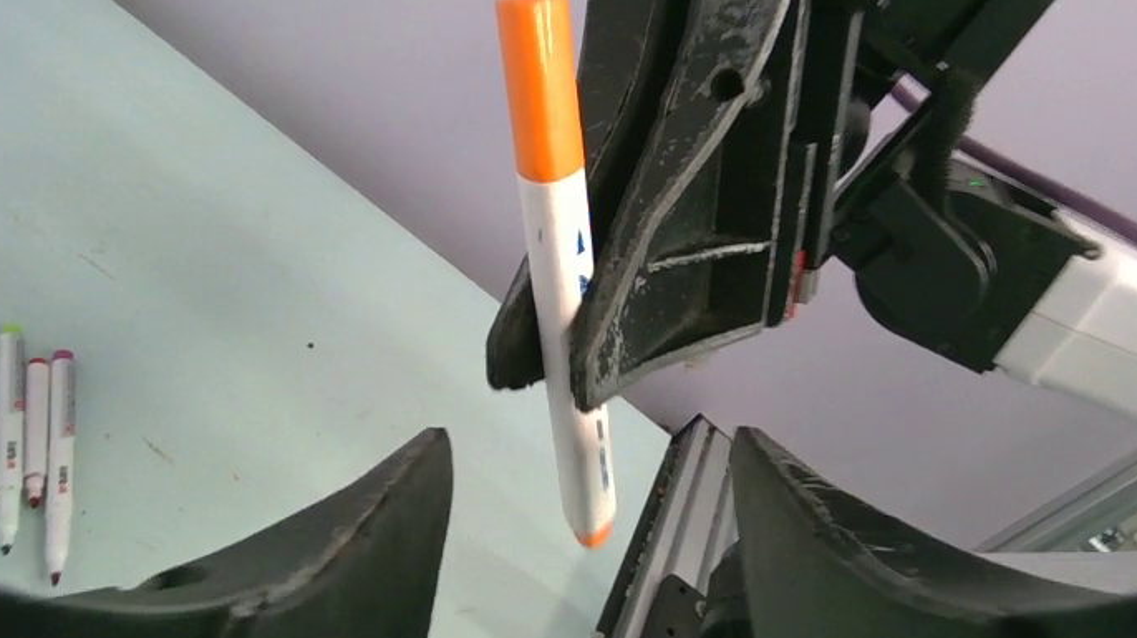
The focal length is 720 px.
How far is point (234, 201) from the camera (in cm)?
54.2
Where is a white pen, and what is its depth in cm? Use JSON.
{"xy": [12, 340], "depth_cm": 36.6}
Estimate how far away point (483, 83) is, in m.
0.627
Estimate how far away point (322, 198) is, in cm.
60.6
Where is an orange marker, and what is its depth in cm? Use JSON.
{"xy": [534, 17], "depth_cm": 11.5}
